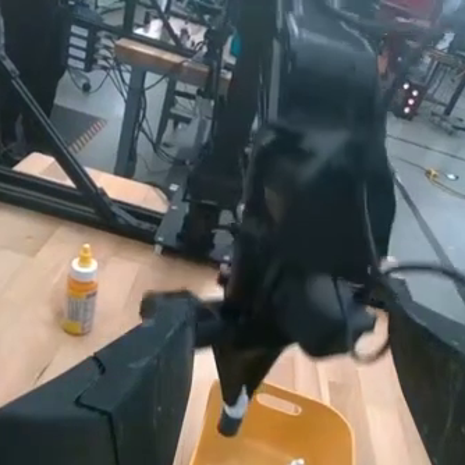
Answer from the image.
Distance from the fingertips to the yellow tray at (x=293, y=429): 40.5 cm.
